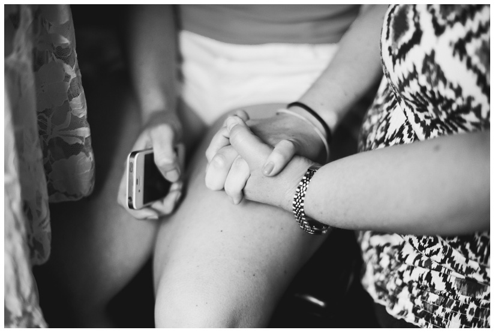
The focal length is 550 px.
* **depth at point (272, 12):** 661 mm
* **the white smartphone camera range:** 595 mm
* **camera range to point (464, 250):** 489 mm
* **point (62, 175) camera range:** 555 mm
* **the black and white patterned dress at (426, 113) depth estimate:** 483 mm
